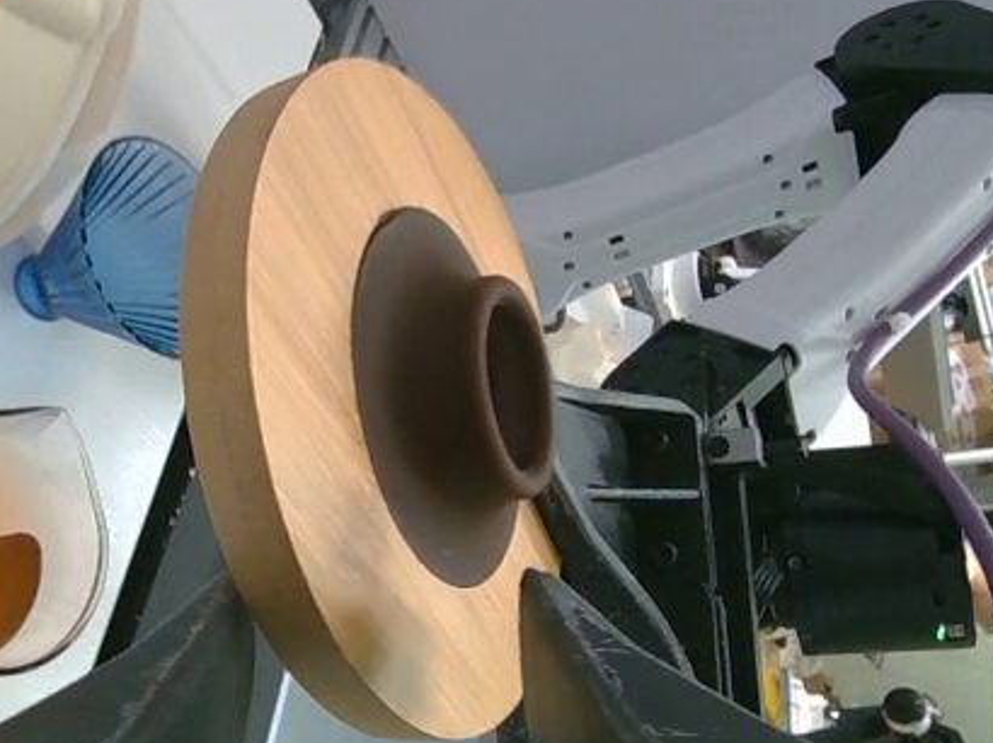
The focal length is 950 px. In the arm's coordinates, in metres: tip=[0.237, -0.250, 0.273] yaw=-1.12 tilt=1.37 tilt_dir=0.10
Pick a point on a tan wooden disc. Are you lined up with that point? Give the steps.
Tan wooden disc: pixel (405, 654)
Spot straight below the gripper: (384, 586)
Error right in the picture ≈ 0.001 m
Error up in the picture ≈ -0.010 m
Picture right, in the arm's axes = (cos(yaw), sin(yaw)) = (cos(-1.12), sin(-1.12)) = (0.436, -0.900)
Picture up, in the arm's axes = (-sin(yaw), cos(yaw)) = (0.900, 0.436)
Move = error right · picture right + error up · picture up = 0.001 · (0.436, -0.900) + (-0.010) · (0.900, 0.436) = (-0.009, -0.005) m
Target = tip + move = (0.237, -0.250) + (-0.009, -0.005) = (0.228, -0.255) m
Distance to move = √((-0.009)² + (-0.005)²) = 0.010 m
Lined up (within 0.02 m)? 0.010 < 0.02, so yes
